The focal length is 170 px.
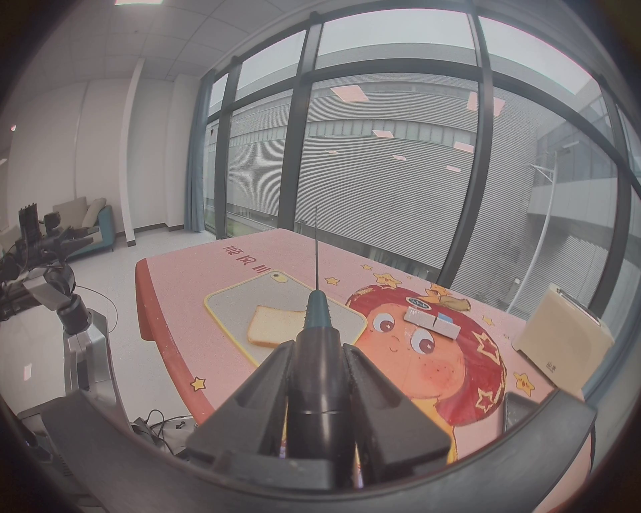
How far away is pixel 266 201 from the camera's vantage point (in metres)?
1.867

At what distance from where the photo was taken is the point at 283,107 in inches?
55.82

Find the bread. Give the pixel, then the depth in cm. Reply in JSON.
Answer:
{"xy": [274, 326], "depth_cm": 25.6}

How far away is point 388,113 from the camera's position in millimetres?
1000

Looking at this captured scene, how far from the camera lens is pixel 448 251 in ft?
3.363

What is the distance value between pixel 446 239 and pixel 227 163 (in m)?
2.744

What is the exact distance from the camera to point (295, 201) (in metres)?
1.663

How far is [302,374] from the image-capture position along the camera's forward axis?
0.065 meters

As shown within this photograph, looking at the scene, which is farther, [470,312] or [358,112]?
[358,112]

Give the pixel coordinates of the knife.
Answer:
[317,268]

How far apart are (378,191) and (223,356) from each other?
1329mm

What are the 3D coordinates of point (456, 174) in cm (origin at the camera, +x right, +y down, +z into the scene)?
(89.3, -53.4, 88.4)

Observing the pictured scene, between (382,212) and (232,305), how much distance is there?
1222 millimetres

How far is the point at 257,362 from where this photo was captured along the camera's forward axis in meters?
0.200

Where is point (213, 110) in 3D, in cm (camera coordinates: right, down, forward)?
(-168.4, -231.0, 195.9)

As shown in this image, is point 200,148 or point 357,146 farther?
point 200,148

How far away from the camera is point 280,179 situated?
166.4cm

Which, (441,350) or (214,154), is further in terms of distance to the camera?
(214,154)

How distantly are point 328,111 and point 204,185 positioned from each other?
95.41 inches
